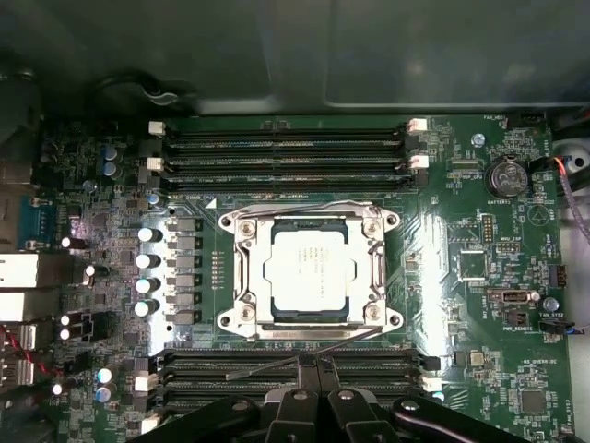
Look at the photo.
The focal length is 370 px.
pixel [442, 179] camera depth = 211 millimetres.
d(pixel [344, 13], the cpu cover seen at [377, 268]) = 125 millimetres.
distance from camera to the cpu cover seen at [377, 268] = 201 millimetres.
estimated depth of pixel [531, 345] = 201 millimetres.
